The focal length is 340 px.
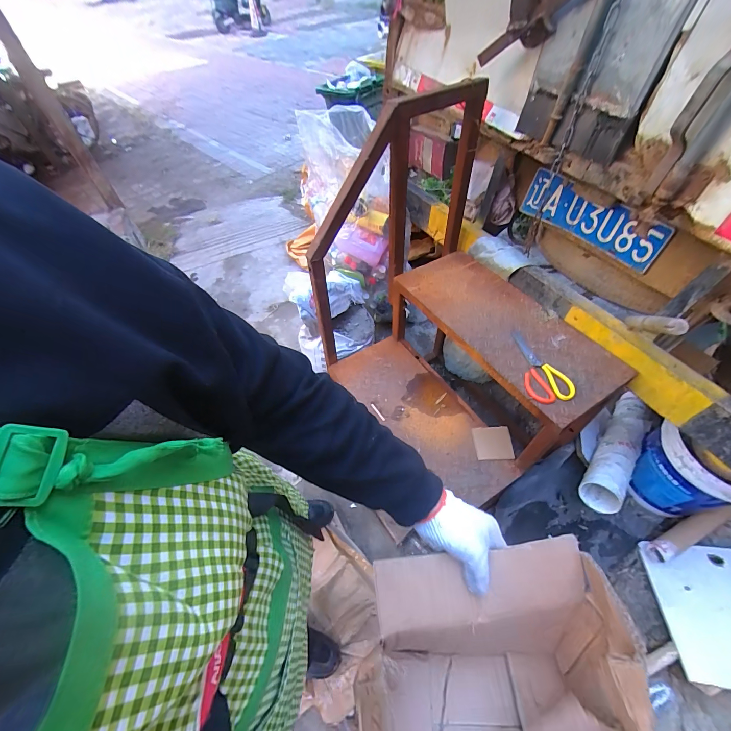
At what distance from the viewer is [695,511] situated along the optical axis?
1.164m

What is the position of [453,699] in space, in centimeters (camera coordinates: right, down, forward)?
(11.8, 44.7, 45.4)

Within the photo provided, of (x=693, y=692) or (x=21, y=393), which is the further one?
(x=693, y=692)

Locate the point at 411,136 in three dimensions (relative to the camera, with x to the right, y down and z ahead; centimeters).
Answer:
(18.3, -89.4, 131.2)

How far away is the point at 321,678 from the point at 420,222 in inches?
66.73

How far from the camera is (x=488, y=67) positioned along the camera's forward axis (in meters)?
0.841

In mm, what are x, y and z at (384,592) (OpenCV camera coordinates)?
(23, 268, 400)

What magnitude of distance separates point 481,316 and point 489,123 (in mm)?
564

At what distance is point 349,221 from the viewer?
4.590 feet

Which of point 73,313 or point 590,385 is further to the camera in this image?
point 590,385

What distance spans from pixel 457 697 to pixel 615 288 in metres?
1.195

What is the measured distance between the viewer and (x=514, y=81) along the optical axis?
2.885 feet

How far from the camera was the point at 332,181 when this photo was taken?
1404 mm

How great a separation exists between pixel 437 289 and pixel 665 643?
4.227 ft

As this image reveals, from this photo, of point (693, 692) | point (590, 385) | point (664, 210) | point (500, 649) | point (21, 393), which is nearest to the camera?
point (21, 393)

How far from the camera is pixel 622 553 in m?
1.214

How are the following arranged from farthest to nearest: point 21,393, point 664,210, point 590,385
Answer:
point 590,385, point 664,210, point 21,393

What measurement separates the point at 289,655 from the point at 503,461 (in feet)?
2.919

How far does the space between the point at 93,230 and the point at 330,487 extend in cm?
31.6

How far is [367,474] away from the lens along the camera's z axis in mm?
359

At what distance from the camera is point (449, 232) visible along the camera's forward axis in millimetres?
1257

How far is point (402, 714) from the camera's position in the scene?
17.40 inches

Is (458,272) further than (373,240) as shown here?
No
